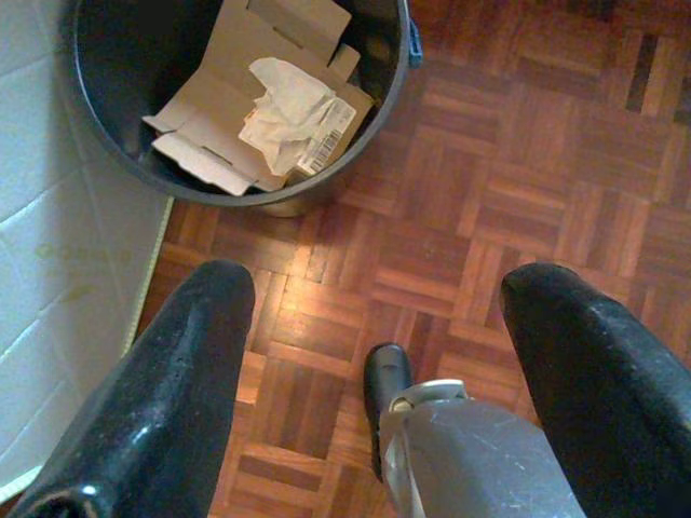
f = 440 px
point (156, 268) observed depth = 0.67 m
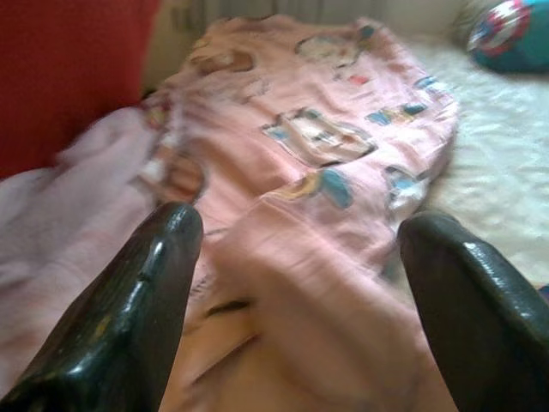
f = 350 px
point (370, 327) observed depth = 0.24 m
